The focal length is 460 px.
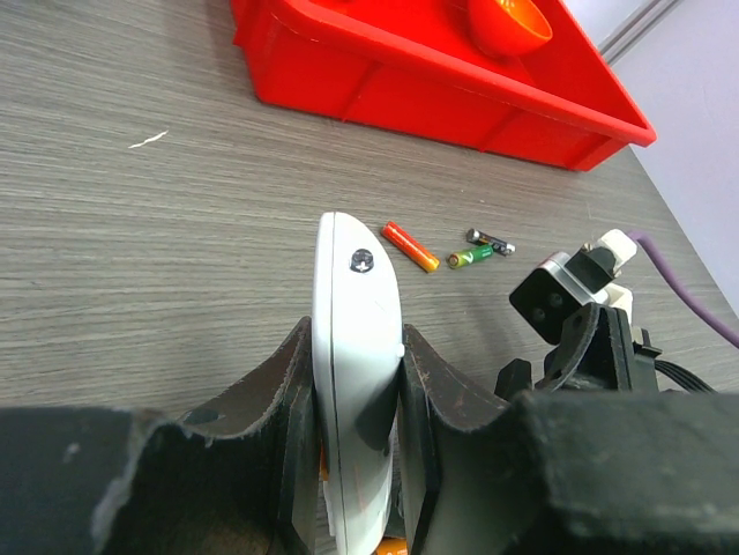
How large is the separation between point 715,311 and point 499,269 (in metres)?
0.37

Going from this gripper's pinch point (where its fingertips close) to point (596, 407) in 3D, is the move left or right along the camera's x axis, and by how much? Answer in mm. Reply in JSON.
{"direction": "right", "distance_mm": 21}

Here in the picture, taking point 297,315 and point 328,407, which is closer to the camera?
point 328,407

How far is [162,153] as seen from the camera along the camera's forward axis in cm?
23.7

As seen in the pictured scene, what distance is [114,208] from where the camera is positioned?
0.21m

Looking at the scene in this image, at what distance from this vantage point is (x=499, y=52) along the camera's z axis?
0.52m

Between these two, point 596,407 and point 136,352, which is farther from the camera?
point 136,352

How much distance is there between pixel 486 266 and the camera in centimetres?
33.7

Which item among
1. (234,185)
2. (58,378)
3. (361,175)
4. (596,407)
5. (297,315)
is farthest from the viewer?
(361,175)

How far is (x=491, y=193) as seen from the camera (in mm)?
393

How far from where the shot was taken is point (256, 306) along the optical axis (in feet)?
0.73

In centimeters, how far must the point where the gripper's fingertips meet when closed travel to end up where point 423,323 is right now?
13.1

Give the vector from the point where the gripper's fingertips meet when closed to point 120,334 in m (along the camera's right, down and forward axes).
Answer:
(-0.098, 0.004, 0.034)

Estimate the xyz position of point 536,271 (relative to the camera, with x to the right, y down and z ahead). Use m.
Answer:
(0.093, -0.005, 0.254)

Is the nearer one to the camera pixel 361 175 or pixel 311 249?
pixel 311 249

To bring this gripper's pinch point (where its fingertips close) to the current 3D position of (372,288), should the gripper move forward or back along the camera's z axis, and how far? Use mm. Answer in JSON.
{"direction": "back", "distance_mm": 51}

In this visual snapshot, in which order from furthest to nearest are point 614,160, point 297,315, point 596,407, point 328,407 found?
point 614,160 > point 297,315 > point 328,407 > point 596,407

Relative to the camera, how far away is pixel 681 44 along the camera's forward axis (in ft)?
2.15

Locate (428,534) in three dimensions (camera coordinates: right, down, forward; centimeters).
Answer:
(1.0, 4.3, 7.7)

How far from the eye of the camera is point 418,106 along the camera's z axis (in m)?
0.33

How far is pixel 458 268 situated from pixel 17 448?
0.984ft

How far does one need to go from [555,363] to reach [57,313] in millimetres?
203

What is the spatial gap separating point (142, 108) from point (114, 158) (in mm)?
41

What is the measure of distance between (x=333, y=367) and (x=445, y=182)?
0.29m

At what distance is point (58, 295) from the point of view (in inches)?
7.01

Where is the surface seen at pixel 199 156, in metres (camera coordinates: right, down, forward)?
(-0.094, -0.068, 0.249)

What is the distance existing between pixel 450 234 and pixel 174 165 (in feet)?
0.62
